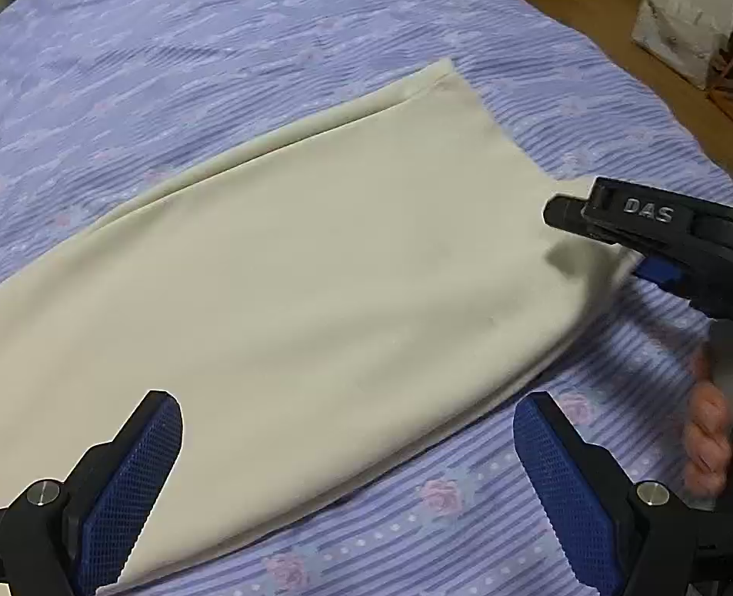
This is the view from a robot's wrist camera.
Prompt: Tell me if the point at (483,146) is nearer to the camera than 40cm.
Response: yes

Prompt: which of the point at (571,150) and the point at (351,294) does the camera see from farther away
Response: the point at (571,150)

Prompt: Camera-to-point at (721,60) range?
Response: 110.6cm

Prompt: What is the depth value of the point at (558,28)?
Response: 44.6cm

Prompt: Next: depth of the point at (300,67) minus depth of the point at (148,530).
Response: 19.3cm

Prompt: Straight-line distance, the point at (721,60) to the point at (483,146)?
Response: 150.8cm

